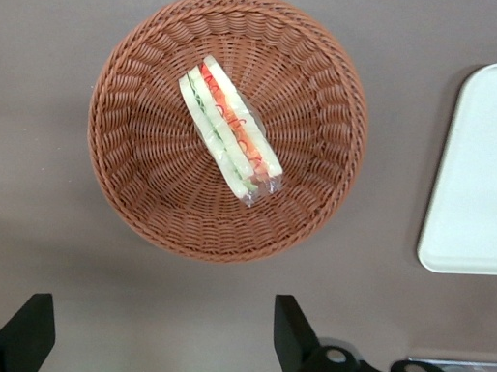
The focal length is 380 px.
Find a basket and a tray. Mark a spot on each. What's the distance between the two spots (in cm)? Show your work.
Basket: pixel (134, 165), depth ≈ 45.4 cm
Tray: pixel (467, 184), depth ≈ 45.7 cm
Gap across the image ≈ 40.7 cm
Depth gap = 45.7 - 45.4 = 0.3 cm
Total distance = √(gap across the image² + depth gap²) = √(40.7² + 0.3²) = 40.7 cm
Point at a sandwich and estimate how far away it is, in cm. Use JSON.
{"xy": [229, 132], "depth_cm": 35.2}
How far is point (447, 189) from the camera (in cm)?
46.1
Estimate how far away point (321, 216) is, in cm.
42.2
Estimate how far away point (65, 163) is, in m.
0.471
